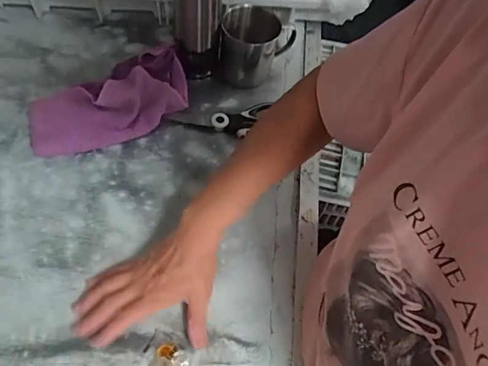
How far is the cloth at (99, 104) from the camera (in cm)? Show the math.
Edges: (30, 139), (185, 77)
Physical size: about 23.0 cm
Apparent size = sqrt((185 - 30)^2 + (139 - 77)^2) = 167 px
Focal length: about 410 px
Depth = focal length * physical size / apparent size = 410 * 23.0 / 167 = 56.5 cm
